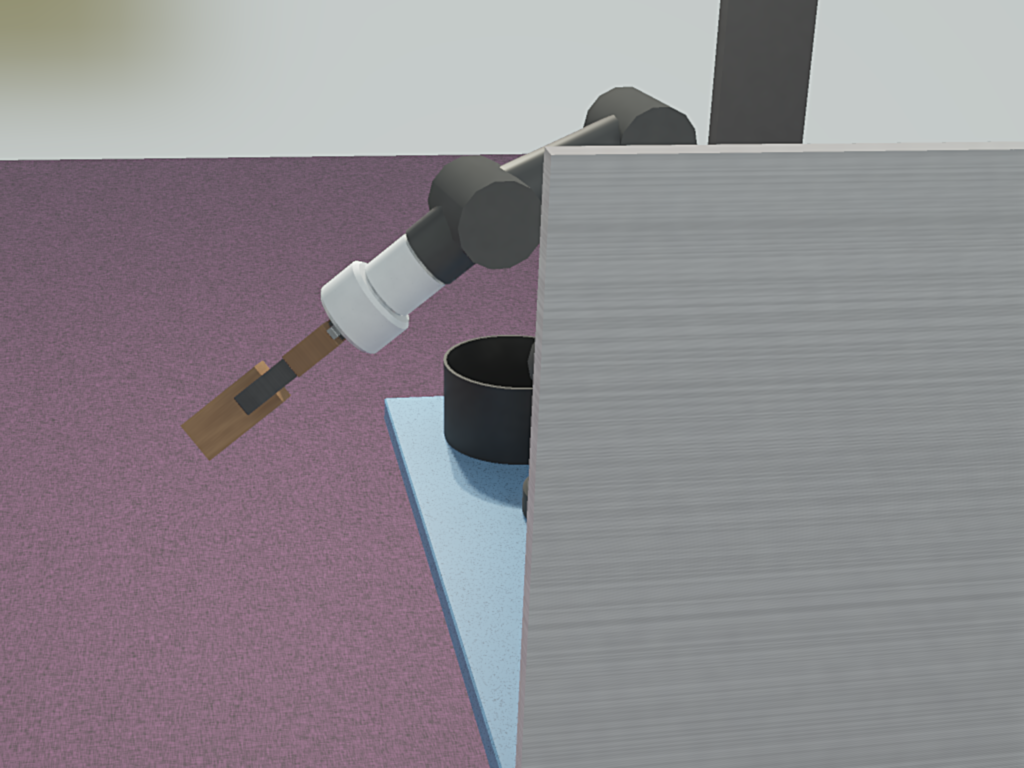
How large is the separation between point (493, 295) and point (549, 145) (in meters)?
3.378

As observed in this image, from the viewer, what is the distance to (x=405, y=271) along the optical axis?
149.8cm

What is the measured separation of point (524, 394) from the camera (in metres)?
1.829

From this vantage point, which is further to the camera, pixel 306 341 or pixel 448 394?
pixel 448 394

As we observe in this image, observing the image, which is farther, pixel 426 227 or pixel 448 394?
pixel 448 394

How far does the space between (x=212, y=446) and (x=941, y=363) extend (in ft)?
2.412

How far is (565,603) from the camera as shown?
1142mm

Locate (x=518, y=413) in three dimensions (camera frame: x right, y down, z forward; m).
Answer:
(0.007, 0.033, 1.838)

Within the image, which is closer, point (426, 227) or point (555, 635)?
point (555, 635)

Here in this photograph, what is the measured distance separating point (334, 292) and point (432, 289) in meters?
0.091

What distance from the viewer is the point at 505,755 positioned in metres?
1.348

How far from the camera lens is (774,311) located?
1086mm

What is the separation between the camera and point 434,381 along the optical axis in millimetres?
4278

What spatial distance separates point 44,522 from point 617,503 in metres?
2.593

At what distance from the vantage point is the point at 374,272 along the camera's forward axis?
150.9 centimetres

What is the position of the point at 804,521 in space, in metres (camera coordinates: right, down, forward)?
(0.206, 0.097, 1.154)

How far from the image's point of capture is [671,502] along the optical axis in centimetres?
112.7

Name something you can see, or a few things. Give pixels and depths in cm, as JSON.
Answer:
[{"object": "block", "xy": [229, 415], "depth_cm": 156.2}]
